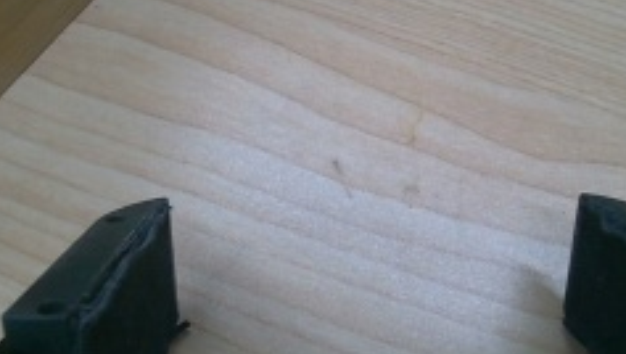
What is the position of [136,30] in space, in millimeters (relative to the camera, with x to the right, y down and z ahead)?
(-43, -36, 141)

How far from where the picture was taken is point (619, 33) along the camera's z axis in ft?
0.45

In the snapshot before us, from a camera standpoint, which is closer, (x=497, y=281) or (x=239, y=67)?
(x=497, y=281)

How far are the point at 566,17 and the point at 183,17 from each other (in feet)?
0.31

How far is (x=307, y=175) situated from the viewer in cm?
11.9

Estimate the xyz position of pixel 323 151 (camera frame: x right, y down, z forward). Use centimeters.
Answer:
(0.2, -0.5, 12.2)

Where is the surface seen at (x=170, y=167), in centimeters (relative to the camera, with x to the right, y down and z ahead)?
(-3.0, -0.2, 12.0)

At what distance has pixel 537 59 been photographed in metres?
0.14

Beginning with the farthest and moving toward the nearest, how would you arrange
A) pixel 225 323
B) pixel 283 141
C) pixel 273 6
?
pixel 273 6, pixel 283 141, pixel 225 323

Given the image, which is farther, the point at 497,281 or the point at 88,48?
the point at 88,48

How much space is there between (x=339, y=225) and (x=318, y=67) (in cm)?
4.1

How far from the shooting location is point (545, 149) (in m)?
0.12

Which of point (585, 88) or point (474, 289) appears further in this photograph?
point (585, 88)

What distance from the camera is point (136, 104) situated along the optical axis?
12.9 cm

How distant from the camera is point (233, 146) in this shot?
12.3cm

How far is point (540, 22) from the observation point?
0.461ft

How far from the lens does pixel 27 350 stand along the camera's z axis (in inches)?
2.31

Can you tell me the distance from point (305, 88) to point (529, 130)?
0.05 meters

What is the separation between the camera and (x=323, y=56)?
136 mm

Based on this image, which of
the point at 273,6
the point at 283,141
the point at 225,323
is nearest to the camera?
the point at 225,323

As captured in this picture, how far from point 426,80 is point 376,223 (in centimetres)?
3.9

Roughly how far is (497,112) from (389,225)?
0.124 feet

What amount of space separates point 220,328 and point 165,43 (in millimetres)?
72
